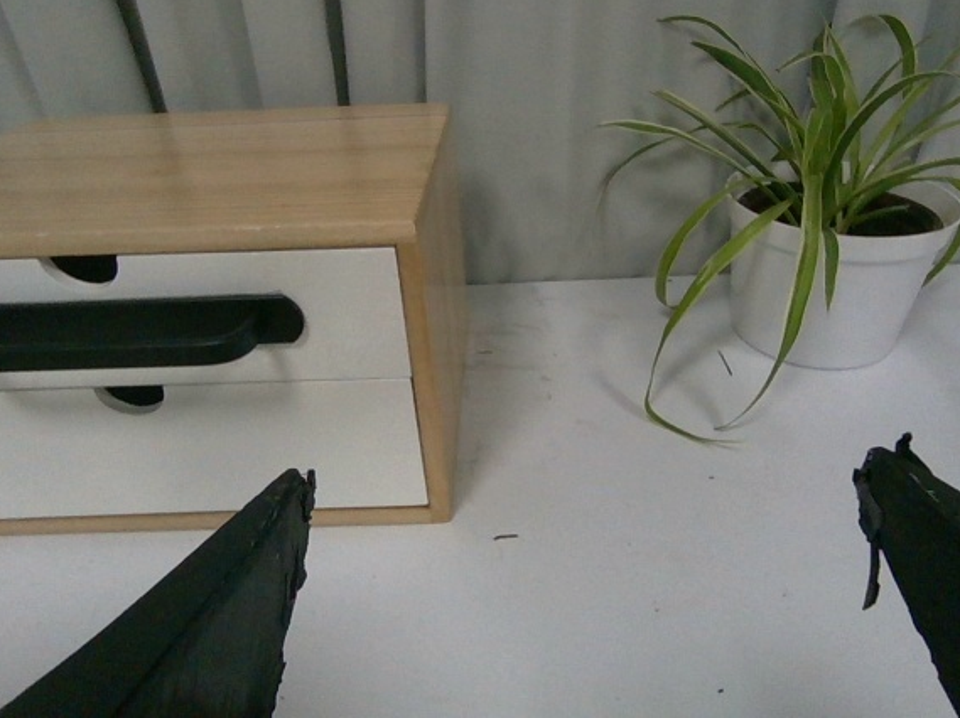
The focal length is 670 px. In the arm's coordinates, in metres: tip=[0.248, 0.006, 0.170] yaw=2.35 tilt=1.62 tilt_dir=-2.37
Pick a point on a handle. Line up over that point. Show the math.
Handle: pixel (184, 331)
Going straight down, the gripper lands: below the picture
Gap right in the picture ≈ -0.167 m
Gap up in the picture ≈ 0.212 m
Picture right, in the arm's axes = (cos(yaw), sin(yaw)) = (cos(2.35), sin(2.35)) = (-0.703, 0.711)
Picture up, in the arm's axes = (-sin(yaw), cos(yaw)) = (-0.711, -0.703)
Move = gap right × picture right + gap up × picture up = -0.167 × (-0.703, 0.711) + 0.212 × (-0.711, -0.703) = (-0.033, -0.268) m
New position = tip + move = (0.248, 0.006) + (-0.033, -0.268) = (0.215, -0.262) m
Length of the move = √((-0.033)² + (-0.268)²) = 0.270 m
Lined up to begin with (within 0.02 m)? 0.270 ≥ 0.02, so no
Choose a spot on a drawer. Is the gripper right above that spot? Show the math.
Drawer: pixel (49, 452)
Going straight down, the gripper lands: below the picture
Gap right in the picture ≈ -0.287 m
Gap up in the picture ≈ 0.241 m
Picture right, in the arm's axes = (cos(yaw), sin(yaw)) = (cos(2.35), sin(2.35)) = (-0.703, 0.711)
Picture up, in the arm's axes = (-sin(yaw), cos(yaw)) = (-0.711, -0.703)
Move = gap right × picture right + gap up × picture up = -0.287 × (-0.703, 0.711) + 0.241 × (-0.711, -0.703) = (0.030, -0.373) m
New position = tip + move = (0.248, 0.006) + (0.030, -0.373) = (0.278, -0.367) m
Length of the move = √(0.030² + (-0.373)²) = 0.374 m
Lined up (within 0.02 m)? 0.374 ≥ 0.02, so no
